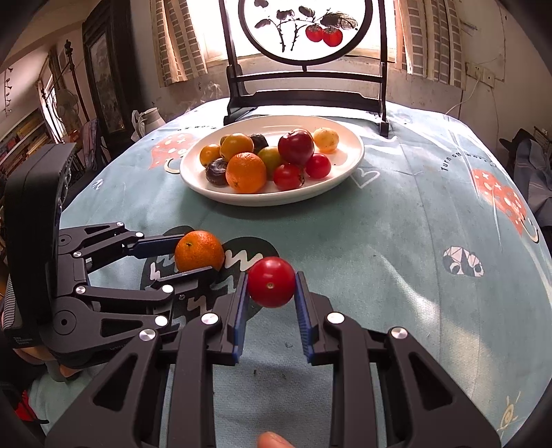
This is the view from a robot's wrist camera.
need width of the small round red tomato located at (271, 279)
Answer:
approximately 2.4 cm
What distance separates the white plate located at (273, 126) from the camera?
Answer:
approximately 36.0 cm
